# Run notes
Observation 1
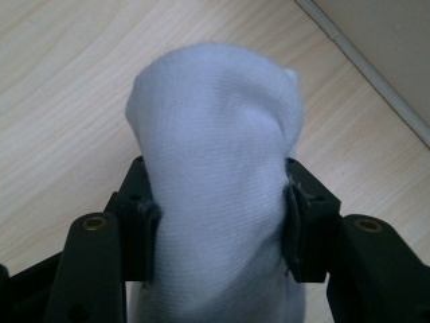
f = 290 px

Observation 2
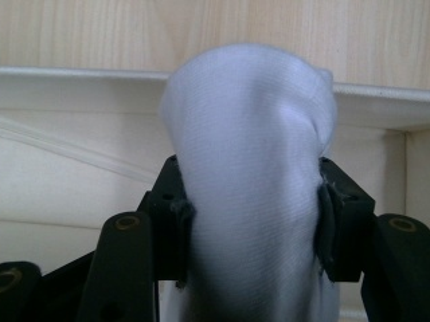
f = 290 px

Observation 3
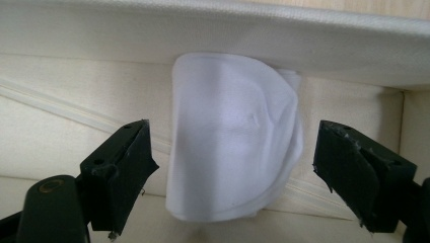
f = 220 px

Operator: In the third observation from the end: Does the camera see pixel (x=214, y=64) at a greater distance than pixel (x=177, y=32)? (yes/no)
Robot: No.
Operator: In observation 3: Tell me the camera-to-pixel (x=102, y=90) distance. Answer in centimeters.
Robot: 16.1cm.
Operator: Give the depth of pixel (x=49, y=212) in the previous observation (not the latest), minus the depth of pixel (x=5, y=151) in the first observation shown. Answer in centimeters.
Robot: 4.8cm.
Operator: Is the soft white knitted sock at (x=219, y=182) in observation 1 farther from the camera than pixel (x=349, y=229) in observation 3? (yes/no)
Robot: No.
